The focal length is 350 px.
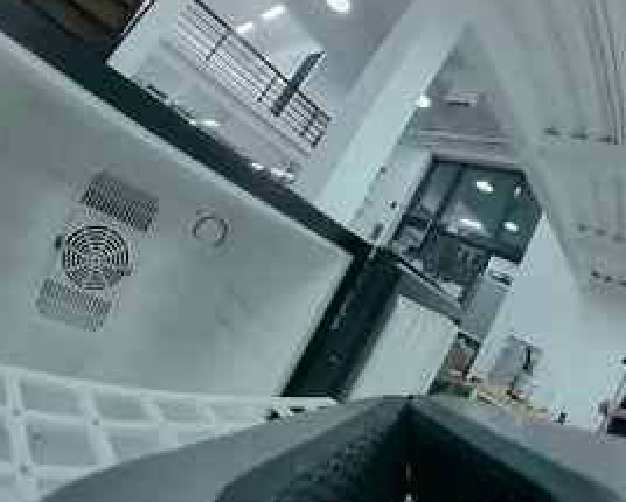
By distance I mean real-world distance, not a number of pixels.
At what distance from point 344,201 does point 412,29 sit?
89.5 centimetres

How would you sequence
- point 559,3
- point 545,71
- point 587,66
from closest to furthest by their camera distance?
point 559,3 → point 587,66 → point 545,71

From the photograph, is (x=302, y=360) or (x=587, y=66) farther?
(x=587, y=66)

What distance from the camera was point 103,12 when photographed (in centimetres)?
204.8

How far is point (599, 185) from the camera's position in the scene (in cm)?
246.3

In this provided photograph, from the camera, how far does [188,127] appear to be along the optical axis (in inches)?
9.78

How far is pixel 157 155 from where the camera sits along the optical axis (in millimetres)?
250

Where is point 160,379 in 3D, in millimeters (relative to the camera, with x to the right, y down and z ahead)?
(-232, 189, 517)

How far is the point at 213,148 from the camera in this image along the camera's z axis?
26.4cm

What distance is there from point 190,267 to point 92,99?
307 millimetres

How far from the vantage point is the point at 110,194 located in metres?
0.410

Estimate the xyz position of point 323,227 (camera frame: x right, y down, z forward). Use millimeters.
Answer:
(10, -23, 346)

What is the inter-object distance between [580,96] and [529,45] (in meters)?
0.530

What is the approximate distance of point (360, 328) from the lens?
349 millimetres

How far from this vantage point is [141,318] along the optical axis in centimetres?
48.0

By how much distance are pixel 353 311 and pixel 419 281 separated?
0.093m

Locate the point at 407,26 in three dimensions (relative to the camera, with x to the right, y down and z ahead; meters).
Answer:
(0.404, -1.073, 1.453)

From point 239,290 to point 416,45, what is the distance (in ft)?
4.657

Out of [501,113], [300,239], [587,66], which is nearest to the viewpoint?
[300,239]

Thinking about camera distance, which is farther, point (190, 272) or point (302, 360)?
point (190, 272)

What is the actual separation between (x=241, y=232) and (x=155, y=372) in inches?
9.57

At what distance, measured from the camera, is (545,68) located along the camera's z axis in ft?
5.836

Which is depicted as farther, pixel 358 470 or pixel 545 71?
pixel 545 71
